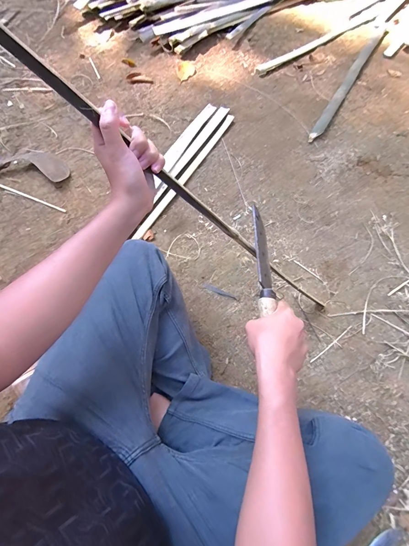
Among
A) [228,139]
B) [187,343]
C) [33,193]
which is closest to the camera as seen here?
[187,343]

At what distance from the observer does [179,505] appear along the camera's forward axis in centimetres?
41.9

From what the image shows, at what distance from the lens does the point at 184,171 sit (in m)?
0.971

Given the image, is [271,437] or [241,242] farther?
[241,242]

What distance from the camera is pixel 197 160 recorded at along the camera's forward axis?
1002 millimetres

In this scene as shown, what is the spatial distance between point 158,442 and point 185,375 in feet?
0.488

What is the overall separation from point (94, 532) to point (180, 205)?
32.30 inches

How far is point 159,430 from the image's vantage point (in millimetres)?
573

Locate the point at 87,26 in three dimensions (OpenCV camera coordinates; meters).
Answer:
(-0.519, -1.093, 1.296)

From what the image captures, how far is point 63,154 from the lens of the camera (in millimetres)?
1003

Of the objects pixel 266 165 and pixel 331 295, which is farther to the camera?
pixel 266 165

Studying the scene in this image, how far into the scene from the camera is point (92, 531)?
24.8 centimetres

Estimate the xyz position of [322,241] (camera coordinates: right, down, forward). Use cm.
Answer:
(35.8, -9.6, 88.3)

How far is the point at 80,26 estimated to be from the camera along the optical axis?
130.0cm

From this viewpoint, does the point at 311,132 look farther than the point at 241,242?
Yes

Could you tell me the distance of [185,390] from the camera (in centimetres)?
59.8

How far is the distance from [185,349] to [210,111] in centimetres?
90.8

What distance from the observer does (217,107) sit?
1110 millimetres

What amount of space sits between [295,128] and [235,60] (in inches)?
18.11

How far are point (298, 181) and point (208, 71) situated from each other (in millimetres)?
647

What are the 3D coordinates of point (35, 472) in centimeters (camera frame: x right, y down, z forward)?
(-15.0, 17.7, 25.9)

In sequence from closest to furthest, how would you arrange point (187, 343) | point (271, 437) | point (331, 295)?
point (271, 437)
point (187, 343)
point (331, 295)

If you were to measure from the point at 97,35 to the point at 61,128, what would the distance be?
55.8cm
